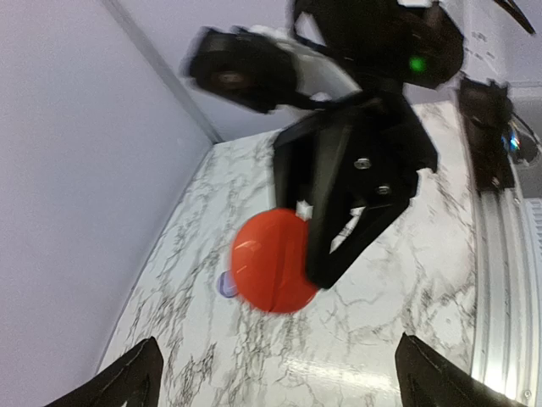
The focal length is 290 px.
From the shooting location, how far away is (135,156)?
2.277 feet

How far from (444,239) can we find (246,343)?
1.107 feet

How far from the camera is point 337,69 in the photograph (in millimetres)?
148

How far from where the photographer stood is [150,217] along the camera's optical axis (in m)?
0.73

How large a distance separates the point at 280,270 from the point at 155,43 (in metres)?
0.84

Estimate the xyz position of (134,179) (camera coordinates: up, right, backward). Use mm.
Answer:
(79, -375, -691)

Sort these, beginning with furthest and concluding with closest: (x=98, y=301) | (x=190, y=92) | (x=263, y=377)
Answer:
(x=190, y=92) → (x=98, y=301) → (x=263, y=377)

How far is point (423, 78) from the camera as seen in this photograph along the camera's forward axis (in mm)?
204

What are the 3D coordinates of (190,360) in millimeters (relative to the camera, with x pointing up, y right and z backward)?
(-264, -150, -437)

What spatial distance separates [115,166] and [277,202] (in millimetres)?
641

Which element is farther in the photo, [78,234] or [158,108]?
[158,108]

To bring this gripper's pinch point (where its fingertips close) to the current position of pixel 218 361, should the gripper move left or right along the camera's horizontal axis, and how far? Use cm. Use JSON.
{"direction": "left", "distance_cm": 9.5}

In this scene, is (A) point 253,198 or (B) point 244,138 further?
(B) point 244,138

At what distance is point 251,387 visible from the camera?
363mm

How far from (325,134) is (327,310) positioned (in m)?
0.31

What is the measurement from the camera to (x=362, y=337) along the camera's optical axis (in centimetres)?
34.0

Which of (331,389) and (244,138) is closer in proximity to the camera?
(331,389)

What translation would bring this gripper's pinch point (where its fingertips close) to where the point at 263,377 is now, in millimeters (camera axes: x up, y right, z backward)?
(-189, -19, -271)

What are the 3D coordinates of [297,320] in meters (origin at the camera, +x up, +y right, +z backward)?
(-0.163, 0.032, -0.401)

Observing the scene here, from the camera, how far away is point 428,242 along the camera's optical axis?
373 mm

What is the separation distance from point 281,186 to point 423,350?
0.384ft

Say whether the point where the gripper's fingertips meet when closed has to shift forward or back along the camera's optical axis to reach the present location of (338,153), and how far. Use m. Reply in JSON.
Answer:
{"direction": "forward", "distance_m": 0.042}

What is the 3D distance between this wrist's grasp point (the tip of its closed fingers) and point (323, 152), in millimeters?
98

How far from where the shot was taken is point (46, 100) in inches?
18.83

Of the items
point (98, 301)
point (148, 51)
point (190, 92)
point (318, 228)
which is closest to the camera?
point (318, 228)

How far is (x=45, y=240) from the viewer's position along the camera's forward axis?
0.49 metres

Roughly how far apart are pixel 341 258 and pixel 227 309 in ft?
1.26
